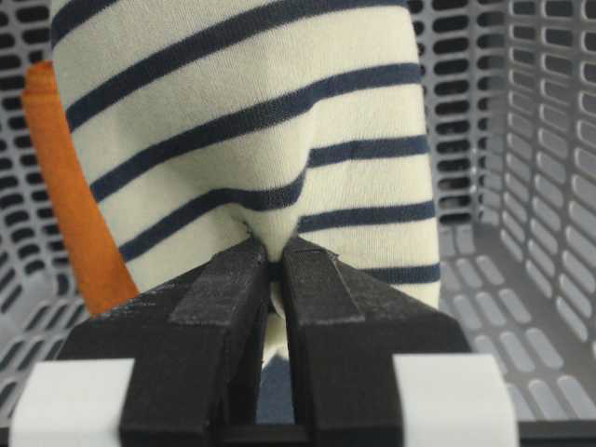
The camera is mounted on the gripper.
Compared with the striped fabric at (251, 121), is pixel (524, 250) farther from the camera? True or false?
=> True
